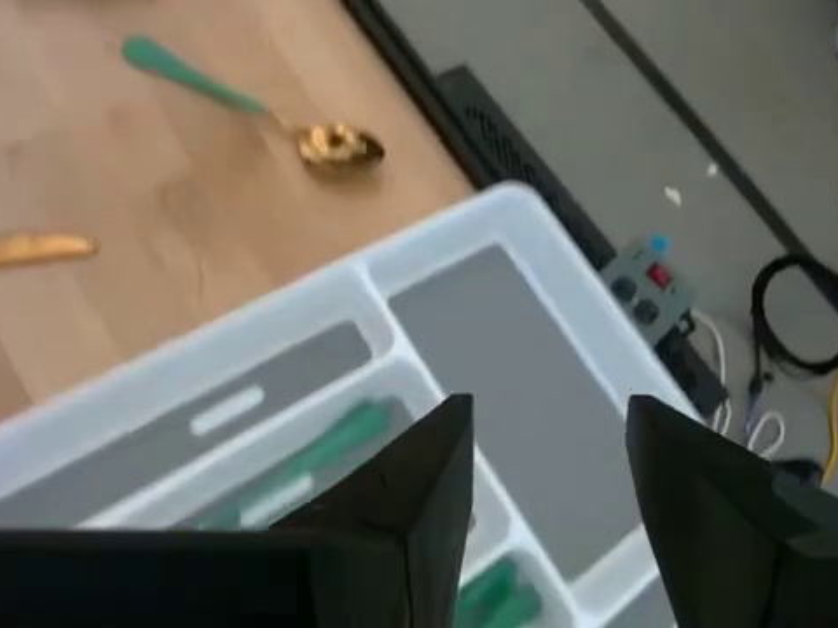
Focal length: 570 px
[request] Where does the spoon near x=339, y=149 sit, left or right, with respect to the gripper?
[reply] left
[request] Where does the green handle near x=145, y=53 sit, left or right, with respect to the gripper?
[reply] left
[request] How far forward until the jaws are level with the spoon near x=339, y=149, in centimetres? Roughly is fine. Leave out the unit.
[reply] 31
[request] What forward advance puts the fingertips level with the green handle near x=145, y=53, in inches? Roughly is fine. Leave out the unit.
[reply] 13
